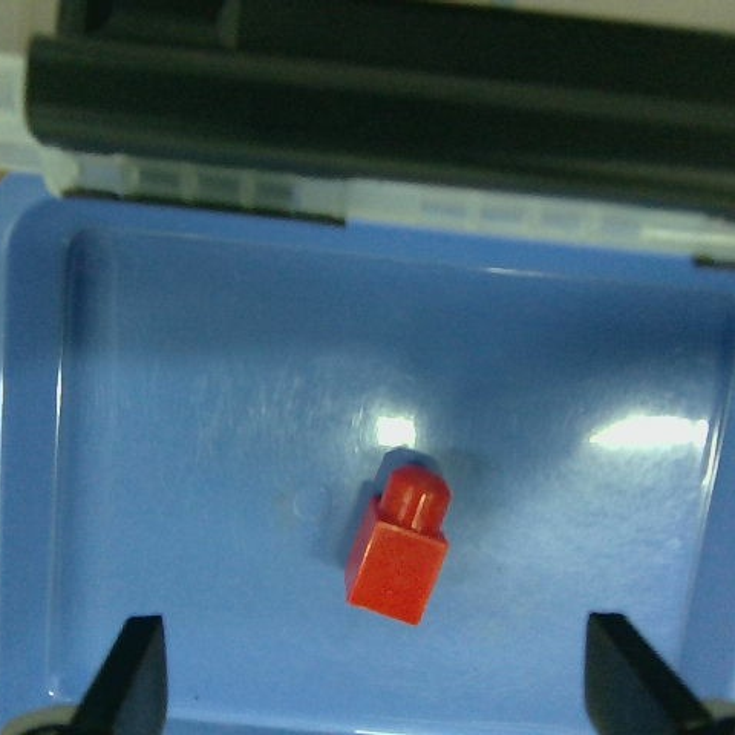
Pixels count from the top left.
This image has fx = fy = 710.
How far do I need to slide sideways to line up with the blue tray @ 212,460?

2.4 in left.

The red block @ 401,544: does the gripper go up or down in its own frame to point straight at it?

Down.

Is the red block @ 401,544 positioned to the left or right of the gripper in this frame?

Right.

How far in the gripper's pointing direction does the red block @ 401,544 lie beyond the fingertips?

4.6 in.

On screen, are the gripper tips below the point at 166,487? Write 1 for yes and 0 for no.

1.

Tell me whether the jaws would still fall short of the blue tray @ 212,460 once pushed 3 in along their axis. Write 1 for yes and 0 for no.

1

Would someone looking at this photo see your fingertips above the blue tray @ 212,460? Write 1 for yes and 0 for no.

0.

